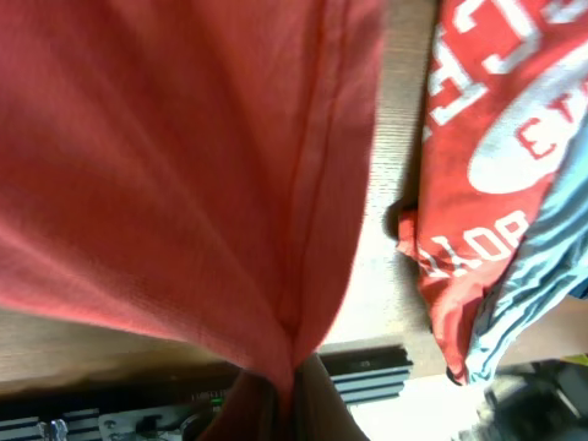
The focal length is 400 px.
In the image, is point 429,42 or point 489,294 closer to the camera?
point 429,42

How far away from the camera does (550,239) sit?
287mm

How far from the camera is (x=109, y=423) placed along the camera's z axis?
0.327 metres

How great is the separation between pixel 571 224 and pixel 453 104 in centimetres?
12.4

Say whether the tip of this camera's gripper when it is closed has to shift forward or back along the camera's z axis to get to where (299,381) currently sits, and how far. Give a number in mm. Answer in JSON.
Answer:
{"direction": "back", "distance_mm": 22}

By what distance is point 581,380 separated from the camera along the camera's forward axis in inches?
68.66

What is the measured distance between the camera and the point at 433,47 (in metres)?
0.246

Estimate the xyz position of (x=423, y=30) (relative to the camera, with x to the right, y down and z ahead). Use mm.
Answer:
(77, -114, 239)

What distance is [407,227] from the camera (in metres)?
0.307

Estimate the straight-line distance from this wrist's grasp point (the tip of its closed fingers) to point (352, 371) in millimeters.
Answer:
326

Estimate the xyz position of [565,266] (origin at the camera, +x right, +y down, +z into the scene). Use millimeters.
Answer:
(205, 35, 305)

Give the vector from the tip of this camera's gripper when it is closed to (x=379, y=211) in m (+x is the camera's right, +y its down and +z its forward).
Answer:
(0.068, -0.042, 0.213)

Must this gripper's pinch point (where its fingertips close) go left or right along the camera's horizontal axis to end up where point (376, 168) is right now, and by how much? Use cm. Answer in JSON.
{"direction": "right", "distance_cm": 6.2}

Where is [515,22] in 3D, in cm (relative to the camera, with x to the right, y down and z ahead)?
(12.3, -11.1, 22.4)

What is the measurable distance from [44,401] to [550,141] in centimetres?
42.9

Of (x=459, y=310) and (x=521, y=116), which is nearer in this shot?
(x=521, y=116)

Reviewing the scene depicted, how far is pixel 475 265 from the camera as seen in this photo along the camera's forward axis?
0.300m

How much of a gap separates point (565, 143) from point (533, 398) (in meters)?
1.996

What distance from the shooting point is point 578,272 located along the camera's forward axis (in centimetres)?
31.1

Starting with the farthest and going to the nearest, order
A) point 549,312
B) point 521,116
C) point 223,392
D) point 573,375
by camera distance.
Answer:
point 573,375, point 549,312, point 223,392, point 521,116

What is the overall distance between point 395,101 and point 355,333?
0.741 ft

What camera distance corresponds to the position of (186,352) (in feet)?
1.132

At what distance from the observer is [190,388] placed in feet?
1.157

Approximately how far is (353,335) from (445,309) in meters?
0.096

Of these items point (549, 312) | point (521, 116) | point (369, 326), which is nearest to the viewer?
point (521, 116)

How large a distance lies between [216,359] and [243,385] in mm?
312

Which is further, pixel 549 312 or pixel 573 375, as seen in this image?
pixel 573 375
